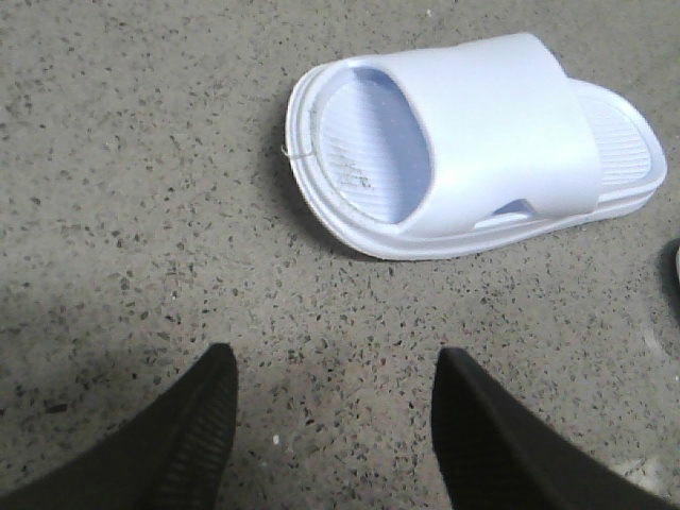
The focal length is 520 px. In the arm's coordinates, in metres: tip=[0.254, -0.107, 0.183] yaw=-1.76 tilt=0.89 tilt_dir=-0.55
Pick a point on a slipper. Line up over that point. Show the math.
Slipper: pixel (442, 153)
Where the gripper would land: (245, 418)
Gap right in the image ≈ 0.052 m
Gap up in the image ≈ 0.091 m
Image right, in the arm's axes = (cos(yaw), sin(yaw)) = (cos(-1.76), sin(-1.76)) = (-0.188, -0.982)
Image up, in the arm's axes = (-sin(yaw), cos(yaw)) = (0.982, -0.188)
Move = gap right * image right + gap up * image up = 0.052 * (-0.188, -0.982) + 0.091 * (0.982, -0.188) = (0.080, -0.068) m
New position = tip + move = (0.254, -0.107) + (0.080, -0.068) = (0.334, -0.175) m
Length of the move = sqrt(0.080^2 + (-0.068)^2) = 0.105 m
Lined up already (within 0.02 m)? 0.105 >= 0.02, so no
